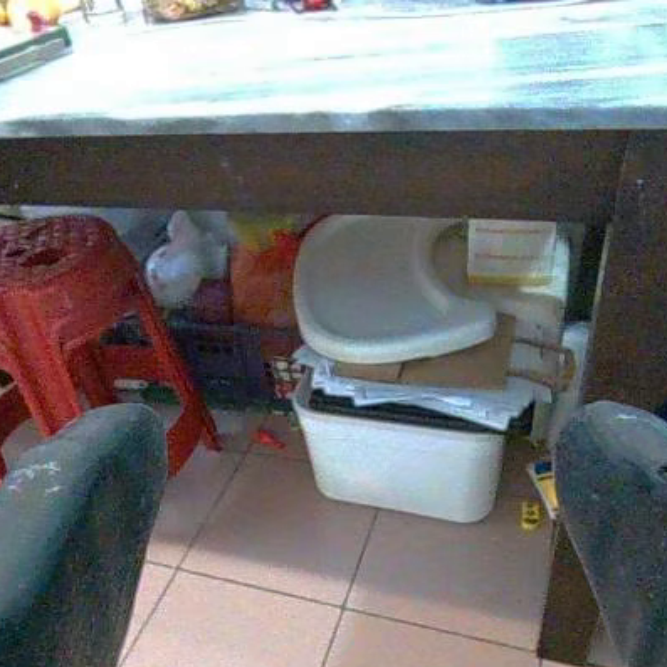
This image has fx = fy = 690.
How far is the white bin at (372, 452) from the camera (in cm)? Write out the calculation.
Actual size ≈ 28.8 cm
Edge pixels: (302, 431), (495, 490)
Size in pixels = √((495 − 302)² + (490 − 431)²) = 202 px
Depth = focal length × actual size ÷ size in pixels = 690 × 28.8 ÷ 202 = 98.4 cm
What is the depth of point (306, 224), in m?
1.147
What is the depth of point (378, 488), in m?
1.027
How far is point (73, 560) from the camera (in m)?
0.067
